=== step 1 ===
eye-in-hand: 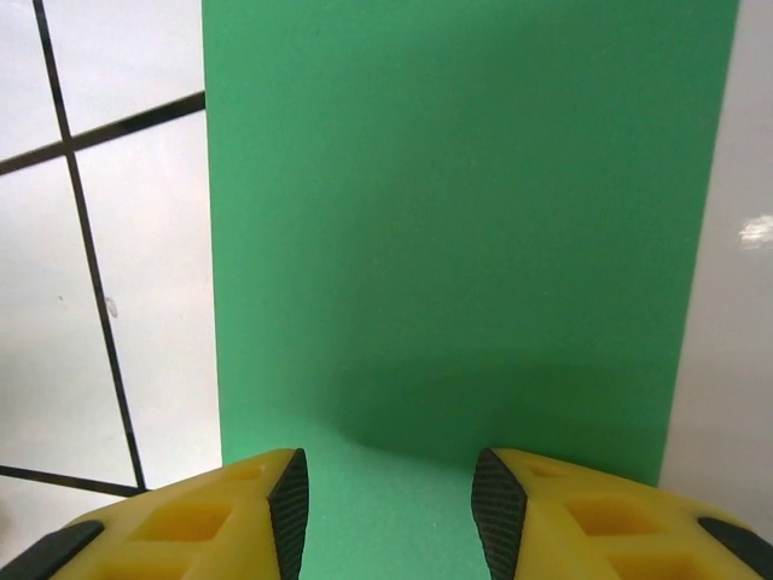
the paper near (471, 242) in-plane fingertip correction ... 1.3 cm right, 4.3 cm up
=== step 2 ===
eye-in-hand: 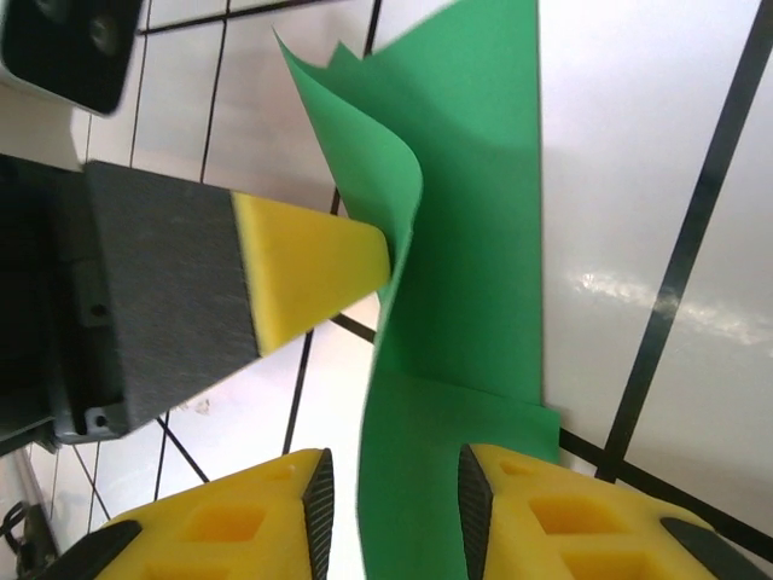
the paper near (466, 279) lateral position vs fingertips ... 1.8 cm right
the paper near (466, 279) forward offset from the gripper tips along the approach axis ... 3.9 cm
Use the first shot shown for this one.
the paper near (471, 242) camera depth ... 8.6 cm
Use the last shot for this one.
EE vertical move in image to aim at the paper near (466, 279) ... up
